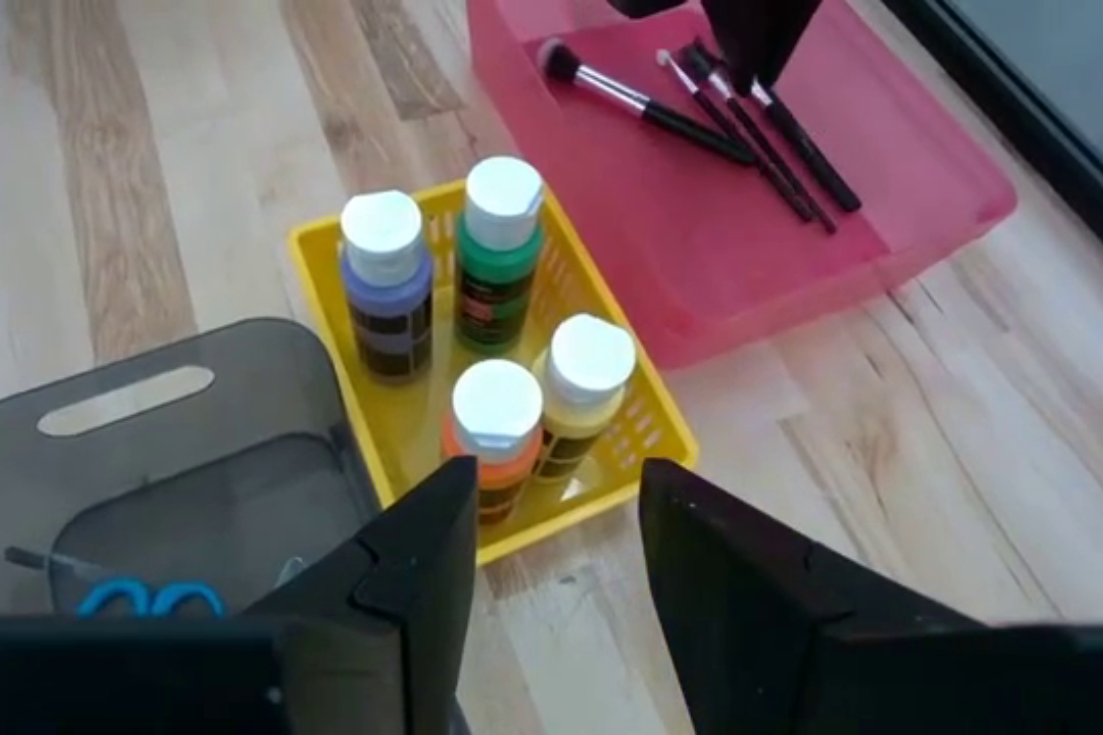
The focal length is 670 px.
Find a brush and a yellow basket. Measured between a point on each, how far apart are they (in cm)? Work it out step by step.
Brush: pixel (564, 68), depth ≈ 39.1 cm
Yellow basket: pixel (397, 411), depth ≈ 30.0 cm
Difference in the image plane ≈ 21.4 cm
Depth difference = 39.1 − 30.0 = 9.1 cm
Distance = √(difference in the image plane² + depth difference²) = √(21.4² + 9.1²) = 23.3 cm
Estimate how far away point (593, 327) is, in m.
0.211
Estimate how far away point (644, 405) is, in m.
0.261
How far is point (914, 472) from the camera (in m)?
0.311
